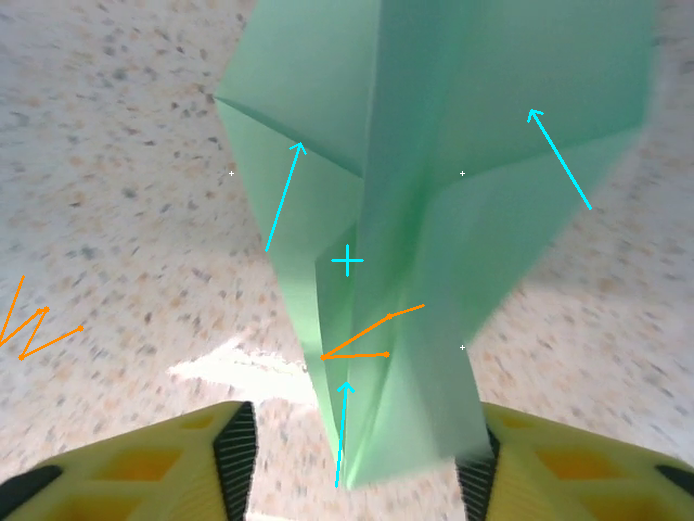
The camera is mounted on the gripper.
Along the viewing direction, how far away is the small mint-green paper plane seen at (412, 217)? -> Somewhere near 12.7 centimeters.
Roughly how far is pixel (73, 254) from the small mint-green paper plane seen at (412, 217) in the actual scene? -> Around 11.4 centimeters.
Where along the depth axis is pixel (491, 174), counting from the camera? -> Its depth is about 12.2 centimeters.
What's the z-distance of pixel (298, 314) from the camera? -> Its depth is about 13.8 centimeters.
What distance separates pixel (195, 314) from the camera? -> 14.2 centimeters from the camera.
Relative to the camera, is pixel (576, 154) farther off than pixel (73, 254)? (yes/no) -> No.
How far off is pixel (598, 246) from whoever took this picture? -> Pixel (598, 246) sits about 12.1 centimeters away.
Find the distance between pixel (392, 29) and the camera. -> The camera is 11.3 centimeters from pixel (392, 29).
